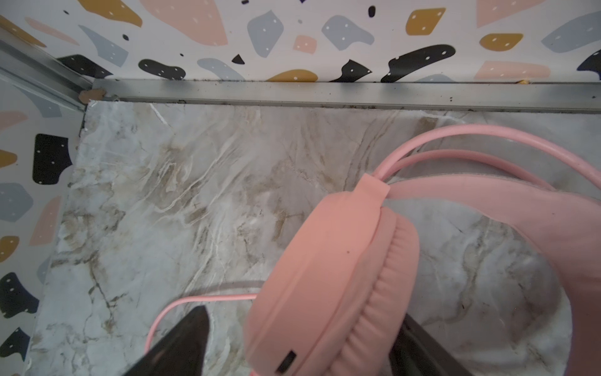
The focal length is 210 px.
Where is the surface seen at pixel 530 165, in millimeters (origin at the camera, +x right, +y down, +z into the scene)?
(169, -22, 153)

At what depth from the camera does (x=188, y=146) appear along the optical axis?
205 mm

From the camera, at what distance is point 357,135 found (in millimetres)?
178

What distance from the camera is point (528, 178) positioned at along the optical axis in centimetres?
15.0

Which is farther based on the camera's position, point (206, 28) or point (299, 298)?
point (206, 28)

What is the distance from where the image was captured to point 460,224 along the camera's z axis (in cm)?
15.4

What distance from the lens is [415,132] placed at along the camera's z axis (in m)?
0.17

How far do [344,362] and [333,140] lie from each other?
0.15 meters

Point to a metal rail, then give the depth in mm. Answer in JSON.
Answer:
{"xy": [325, 92], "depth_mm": 200}

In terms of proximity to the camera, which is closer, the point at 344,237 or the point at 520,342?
the point at 344,237

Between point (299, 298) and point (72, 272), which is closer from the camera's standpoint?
point (299, 298)

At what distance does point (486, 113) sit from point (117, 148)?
338 mm

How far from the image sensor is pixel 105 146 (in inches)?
8.75

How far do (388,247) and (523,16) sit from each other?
0.19 metres

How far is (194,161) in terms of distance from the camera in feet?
0.66

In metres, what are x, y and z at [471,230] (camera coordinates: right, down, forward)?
(0.127, 0.022, 0.152)

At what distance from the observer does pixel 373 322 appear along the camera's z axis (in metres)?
0.07

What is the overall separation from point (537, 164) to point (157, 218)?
311 mm
